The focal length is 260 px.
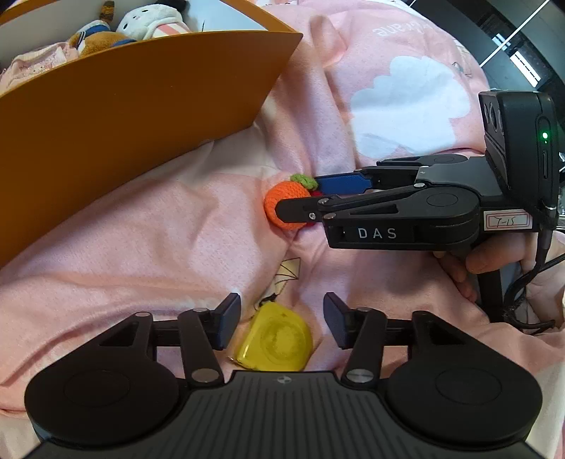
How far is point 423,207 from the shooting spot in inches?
4.80

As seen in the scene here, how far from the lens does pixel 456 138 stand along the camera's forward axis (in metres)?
0.216

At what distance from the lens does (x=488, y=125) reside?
0.123m

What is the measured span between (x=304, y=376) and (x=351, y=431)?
0.021m

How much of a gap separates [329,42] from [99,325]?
34.5cm

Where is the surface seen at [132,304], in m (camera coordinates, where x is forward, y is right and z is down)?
(0.132, -0.088, 0.040)

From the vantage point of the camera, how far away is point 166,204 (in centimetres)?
17.7

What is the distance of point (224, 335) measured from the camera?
4.22 inches

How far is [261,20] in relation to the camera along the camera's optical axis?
0.590 feet

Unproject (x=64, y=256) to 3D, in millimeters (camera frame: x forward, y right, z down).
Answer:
(130, -147, 14)

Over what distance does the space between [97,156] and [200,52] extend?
0.299ft

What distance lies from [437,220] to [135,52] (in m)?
0.170

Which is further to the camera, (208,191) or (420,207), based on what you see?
(208,191)

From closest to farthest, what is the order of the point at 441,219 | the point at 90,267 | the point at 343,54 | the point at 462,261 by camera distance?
the point at 441,219
the point at 90,267
the point at 462,261
the point at 343,54

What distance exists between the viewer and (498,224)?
0.350ft

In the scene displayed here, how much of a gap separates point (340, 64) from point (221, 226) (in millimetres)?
206

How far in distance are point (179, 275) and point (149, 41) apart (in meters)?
0.145

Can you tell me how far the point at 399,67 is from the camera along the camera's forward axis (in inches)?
8.72

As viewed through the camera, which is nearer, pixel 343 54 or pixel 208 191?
pixel 208 191

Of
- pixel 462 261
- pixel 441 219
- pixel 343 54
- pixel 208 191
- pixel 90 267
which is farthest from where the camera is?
pixel 343 54

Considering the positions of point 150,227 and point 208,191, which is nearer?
point 150,227

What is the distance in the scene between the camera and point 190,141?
0.209 meters

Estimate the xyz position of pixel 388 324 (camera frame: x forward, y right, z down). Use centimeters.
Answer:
(9.5, 4.2, 3.5)
